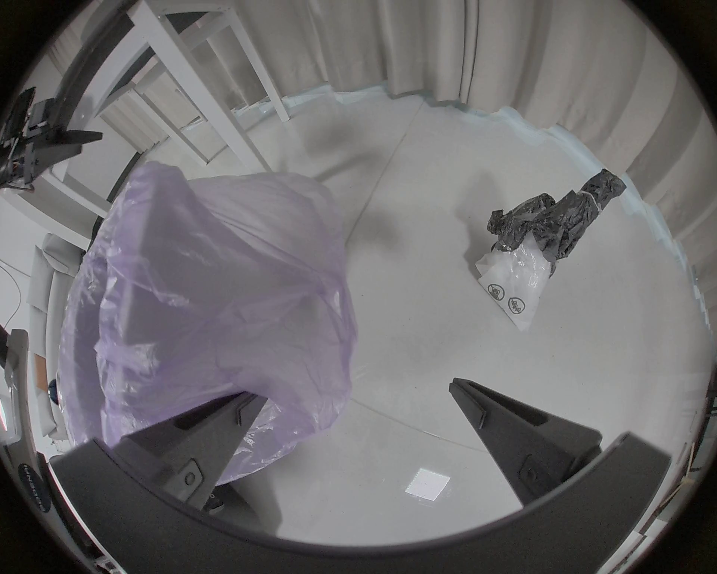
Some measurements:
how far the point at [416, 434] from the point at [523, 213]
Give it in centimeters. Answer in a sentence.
From the point at [416, 434] to the point at [523, 213] it is 29.2 cm.
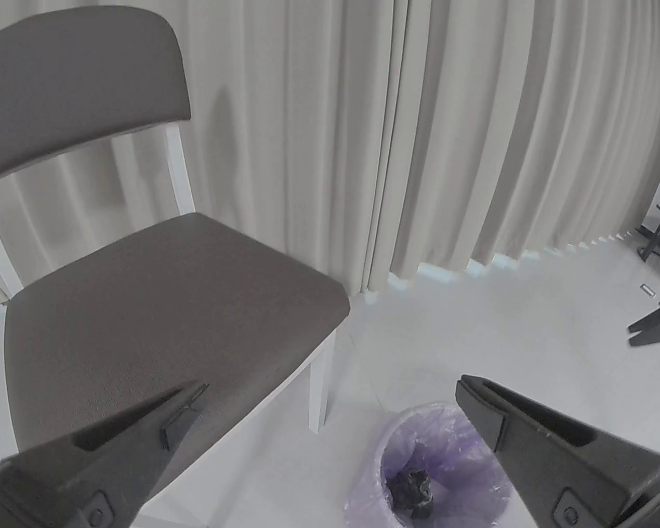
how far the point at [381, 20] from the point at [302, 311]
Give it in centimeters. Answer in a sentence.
From the point at [381, 20] to the point at [302, 311] it is 62.1 cm.
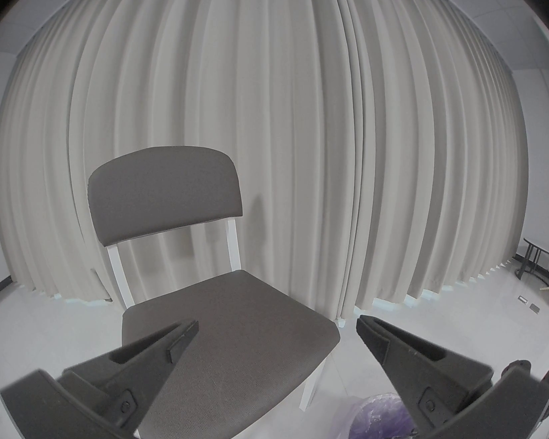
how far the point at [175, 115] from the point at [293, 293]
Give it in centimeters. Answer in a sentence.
From the point at [175, 115] to the point at [293, 293] it is 97.7 cm.
